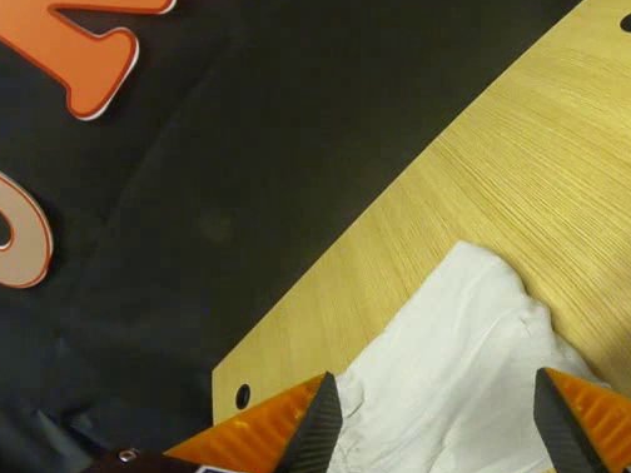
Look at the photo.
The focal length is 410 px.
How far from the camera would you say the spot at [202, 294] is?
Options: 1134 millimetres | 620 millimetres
620 millimetres
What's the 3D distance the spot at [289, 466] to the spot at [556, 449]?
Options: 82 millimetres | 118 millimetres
82 millimetres
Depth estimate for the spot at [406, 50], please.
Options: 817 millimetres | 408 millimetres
408 millimetres
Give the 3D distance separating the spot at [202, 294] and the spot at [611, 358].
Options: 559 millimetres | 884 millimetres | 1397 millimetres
559 millimetres
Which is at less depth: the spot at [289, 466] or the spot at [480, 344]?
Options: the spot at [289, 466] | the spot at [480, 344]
the spot at [289, 466]
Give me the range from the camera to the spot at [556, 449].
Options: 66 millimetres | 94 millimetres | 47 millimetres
94 millimetres
